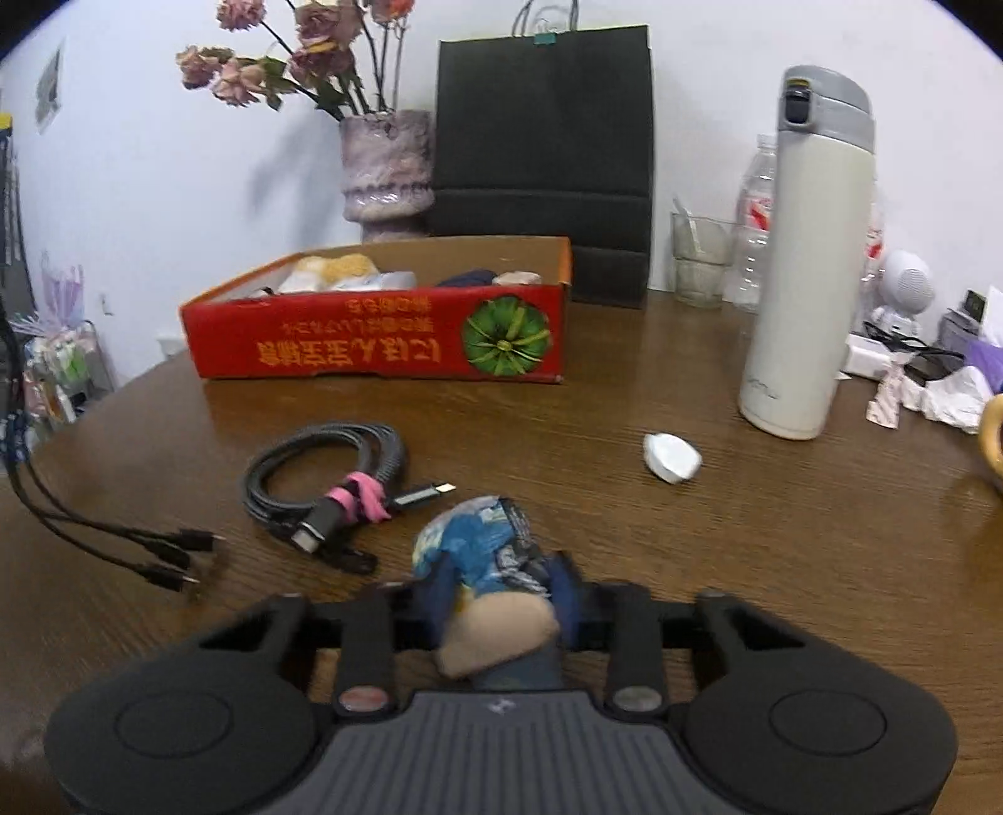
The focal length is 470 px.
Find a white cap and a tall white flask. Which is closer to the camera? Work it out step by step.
White cap: at (672, 458), depth ≈ 22.5 cm
Tall white flask: at (809, 264), depth ≈ 20.0 cm
Comparison: 20.0 < 22.5
Answer: tall white flask
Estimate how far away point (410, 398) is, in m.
0.31
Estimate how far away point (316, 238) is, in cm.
70.4
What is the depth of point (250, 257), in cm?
77.6
